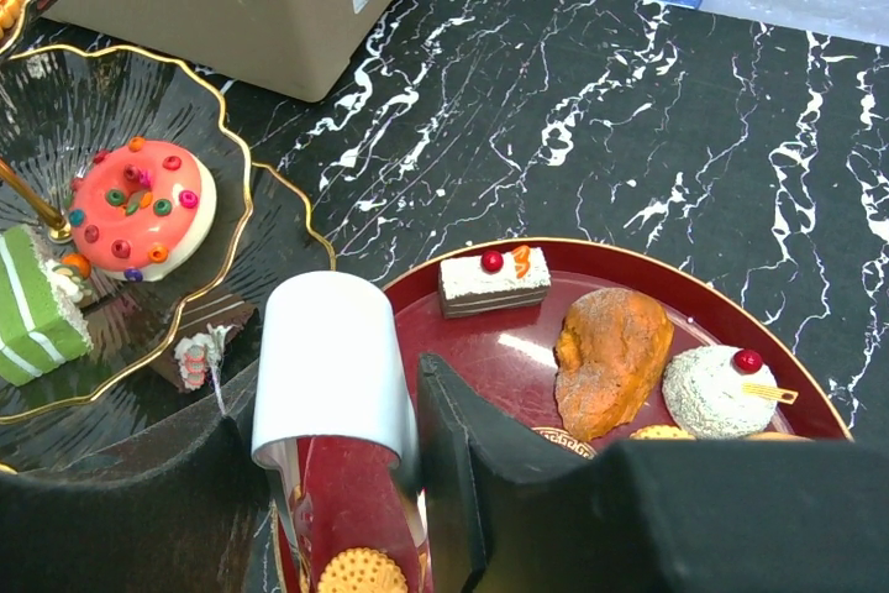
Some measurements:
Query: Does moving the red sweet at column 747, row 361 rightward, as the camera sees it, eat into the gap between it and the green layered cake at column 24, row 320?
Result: no
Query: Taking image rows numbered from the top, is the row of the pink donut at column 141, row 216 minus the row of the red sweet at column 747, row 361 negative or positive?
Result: negative
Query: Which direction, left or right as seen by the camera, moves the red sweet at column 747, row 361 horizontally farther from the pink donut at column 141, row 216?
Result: right
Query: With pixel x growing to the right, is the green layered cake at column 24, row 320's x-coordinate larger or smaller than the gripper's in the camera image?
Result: smaller
